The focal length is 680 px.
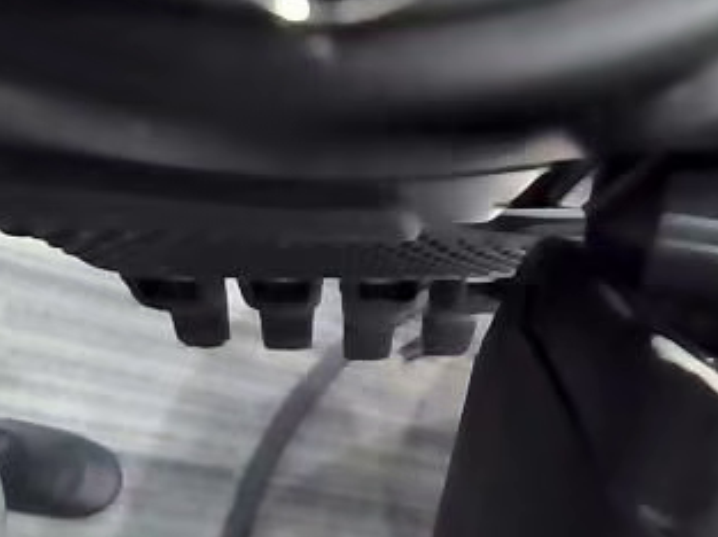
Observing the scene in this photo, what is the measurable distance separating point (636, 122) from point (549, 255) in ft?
0.051

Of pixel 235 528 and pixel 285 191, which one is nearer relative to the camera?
pixel 285 191

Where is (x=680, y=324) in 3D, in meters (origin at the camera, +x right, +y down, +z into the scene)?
(0.023, 0.004, 0.050)

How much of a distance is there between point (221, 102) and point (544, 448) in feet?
0.115

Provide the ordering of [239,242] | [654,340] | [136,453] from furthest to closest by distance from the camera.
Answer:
[136,453] → [239,242] → [654,340]

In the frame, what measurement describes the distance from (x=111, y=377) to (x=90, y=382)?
0.058ft

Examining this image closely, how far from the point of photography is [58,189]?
0.199 ft

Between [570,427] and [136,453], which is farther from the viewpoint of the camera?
[136,453]

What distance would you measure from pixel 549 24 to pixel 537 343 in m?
0.024

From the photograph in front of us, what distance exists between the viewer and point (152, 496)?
57.4cm

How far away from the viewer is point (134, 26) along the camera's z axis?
0.048 meters

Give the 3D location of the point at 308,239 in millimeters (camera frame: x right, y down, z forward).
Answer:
(-5, -3, 73)

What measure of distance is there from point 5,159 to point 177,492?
0.581 m

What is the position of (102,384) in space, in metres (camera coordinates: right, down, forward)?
(-0.225, 0.101, 0.582)

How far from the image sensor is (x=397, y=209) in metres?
0.065

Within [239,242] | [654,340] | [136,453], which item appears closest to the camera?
[654,340]

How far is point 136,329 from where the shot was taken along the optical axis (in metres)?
0.606

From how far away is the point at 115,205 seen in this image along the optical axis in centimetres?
6.3

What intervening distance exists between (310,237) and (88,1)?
1.22 inches

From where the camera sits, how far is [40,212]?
0.065 metres

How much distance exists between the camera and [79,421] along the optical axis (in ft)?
1.860

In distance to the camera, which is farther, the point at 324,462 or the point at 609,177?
the point at 324,462

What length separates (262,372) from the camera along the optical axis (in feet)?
2.115
